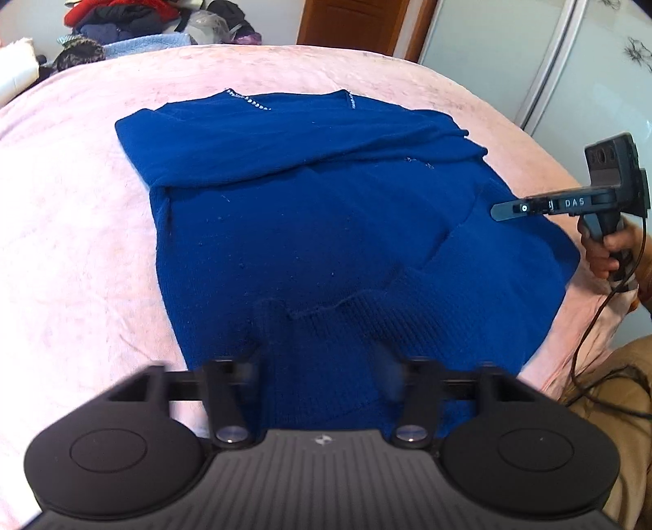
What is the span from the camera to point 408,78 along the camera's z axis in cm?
63.8

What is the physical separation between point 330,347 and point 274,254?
0.072m

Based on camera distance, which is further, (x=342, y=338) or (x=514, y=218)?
(x=514, y=218)

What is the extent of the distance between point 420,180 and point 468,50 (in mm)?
1280

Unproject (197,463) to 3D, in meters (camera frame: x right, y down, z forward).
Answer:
(-0.024, 0.037, 0.047)

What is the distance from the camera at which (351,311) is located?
0.170 meters

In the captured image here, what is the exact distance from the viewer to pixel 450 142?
364 millimetres

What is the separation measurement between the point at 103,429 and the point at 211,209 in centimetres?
17.9

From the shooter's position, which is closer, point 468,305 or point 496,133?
point 468,305

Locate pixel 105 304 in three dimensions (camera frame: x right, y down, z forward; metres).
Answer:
(-0.129, 0.020, 0.147)

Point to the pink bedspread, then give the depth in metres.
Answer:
[73, 244], 0.164 metres

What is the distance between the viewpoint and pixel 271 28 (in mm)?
1795

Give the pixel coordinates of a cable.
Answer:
[590,326]

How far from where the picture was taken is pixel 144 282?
0.163m

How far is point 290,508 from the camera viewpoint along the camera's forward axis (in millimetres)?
38

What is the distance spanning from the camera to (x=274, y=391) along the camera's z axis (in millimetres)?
127

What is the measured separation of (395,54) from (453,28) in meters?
1.438

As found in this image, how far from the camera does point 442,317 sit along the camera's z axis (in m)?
0.159
